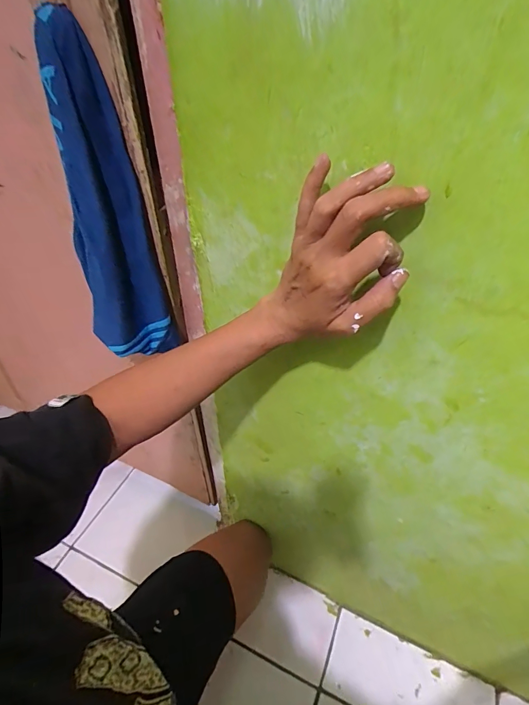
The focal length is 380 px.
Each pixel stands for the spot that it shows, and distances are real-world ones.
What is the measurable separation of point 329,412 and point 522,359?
20.7cm

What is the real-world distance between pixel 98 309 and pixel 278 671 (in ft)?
2.49

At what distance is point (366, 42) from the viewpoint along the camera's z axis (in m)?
0.22

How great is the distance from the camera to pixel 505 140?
0.22m

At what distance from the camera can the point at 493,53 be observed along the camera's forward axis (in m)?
0.20

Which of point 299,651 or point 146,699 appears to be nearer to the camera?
point 146,699

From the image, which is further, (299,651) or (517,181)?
(299,651)

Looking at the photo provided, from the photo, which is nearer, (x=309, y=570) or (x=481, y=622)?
(x=481, y=622)

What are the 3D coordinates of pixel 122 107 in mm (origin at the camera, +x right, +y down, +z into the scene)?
(-126, -218, 339)

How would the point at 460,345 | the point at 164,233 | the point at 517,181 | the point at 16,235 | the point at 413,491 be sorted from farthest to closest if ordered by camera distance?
the point at 16,235 → the point at 413,491 → the point at 164,233 → the point at 460,345 → the point at 517,181

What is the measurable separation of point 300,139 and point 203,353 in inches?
7.82

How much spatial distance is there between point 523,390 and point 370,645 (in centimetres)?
71.9

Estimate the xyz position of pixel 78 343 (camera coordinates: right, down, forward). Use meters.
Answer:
(-0.386, -0.019, 0.799)

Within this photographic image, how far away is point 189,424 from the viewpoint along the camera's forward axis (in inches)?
26.99

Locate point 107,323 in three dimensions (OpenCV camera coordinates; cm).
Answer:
(-19.3, -3.6, 47.3)

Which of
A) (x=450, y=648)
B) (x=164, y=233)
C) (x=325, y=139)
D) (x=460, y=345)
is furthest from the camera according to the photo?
(x=450, y=648)

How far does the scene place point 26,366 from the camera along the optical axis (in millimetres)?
818

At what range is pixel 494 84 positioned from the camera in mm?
209

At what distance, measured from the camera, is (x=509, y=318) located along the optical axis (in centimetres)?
28.5

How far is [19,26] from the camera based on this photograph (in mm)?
323

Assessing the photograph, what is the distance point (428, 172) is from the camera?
24.8 cm

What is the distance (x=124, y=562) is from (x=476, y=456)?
818 mm

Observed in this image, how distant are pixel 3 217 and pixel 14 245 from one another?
0.07 m
